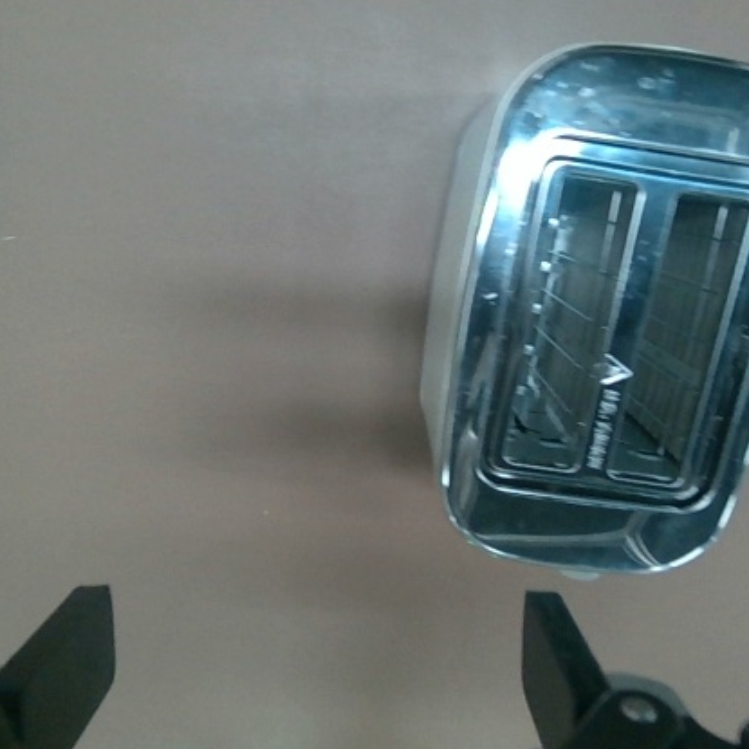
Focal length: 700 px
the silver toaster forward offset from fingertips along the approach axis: 6.5 inches
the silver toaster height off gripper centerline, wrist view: Up by 2.5 inches
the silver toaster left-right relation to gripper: Right
